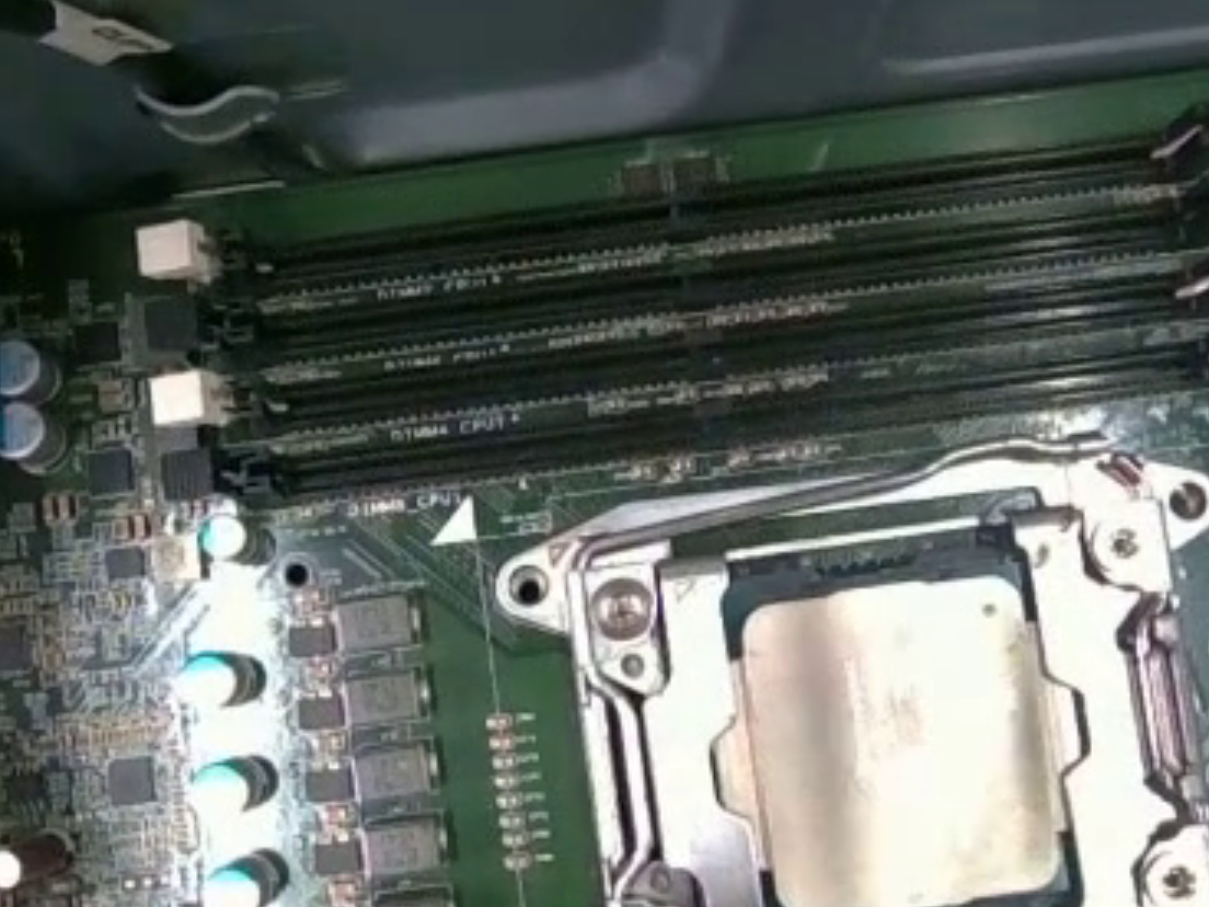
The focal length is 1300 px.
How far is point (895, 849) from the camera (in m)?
0.177
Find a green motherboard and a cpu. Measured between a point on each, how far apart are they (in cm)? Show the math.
Green motherboard: pixel (369, 409), depth ≈ 18.7 cm
Cpu: pixel (901, 744), depth ≈ 17.7 cm
Gap across the image ≈ 8.8 cm
Depth gap = 18.7 − 17.7 = 1.0 cm
Straight-line distance = √(gap across the image² + depth gap²) = √(8.8² + 1.0²) = 8.9 cm
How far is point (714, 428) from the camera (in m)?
0.188
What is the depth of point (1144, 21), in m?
0.180
